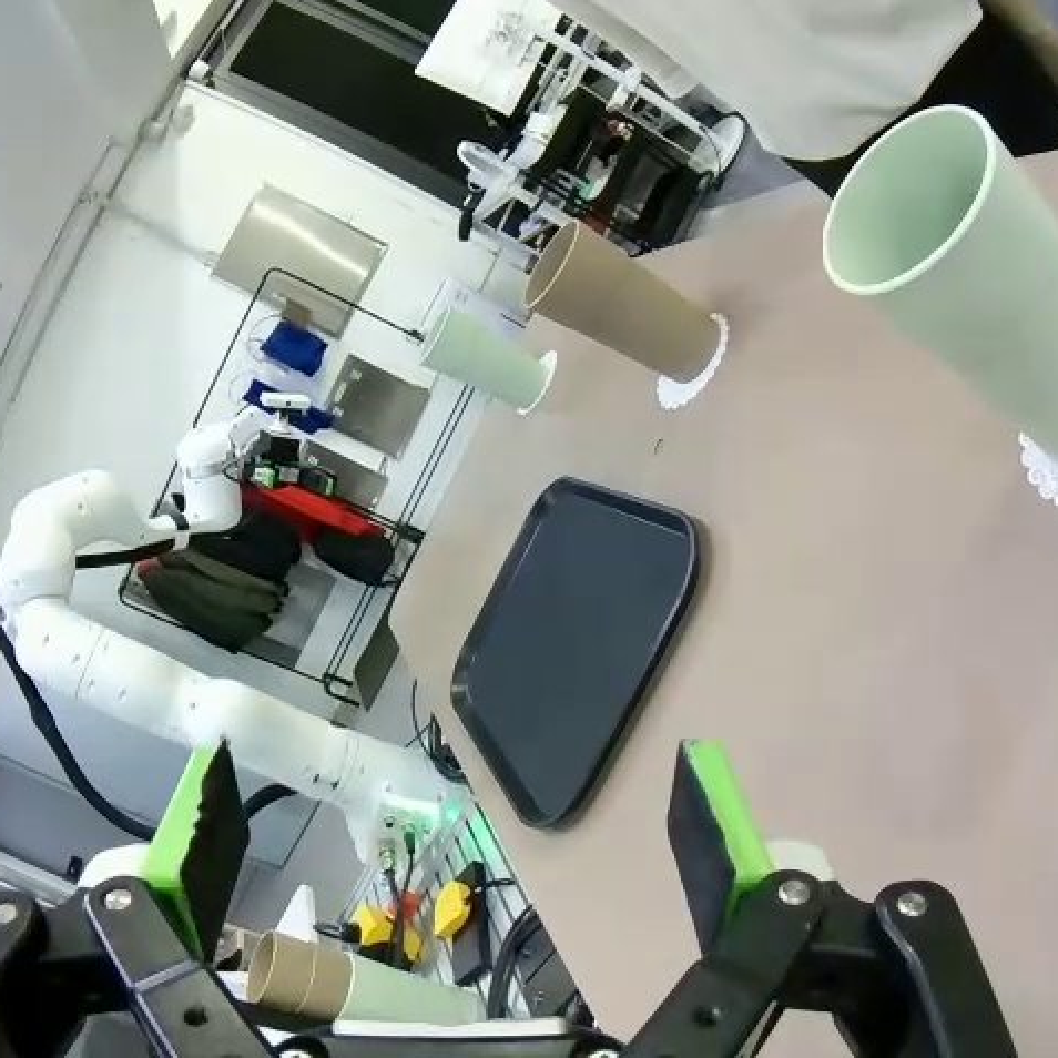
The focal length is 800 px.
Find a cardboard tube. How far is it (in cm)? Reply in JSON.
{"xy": [588, 287], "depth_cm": 60.2}
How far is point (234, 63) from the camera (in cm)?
401.9
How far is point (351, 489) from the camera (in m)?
4.430
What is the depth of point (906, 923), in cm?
8.0
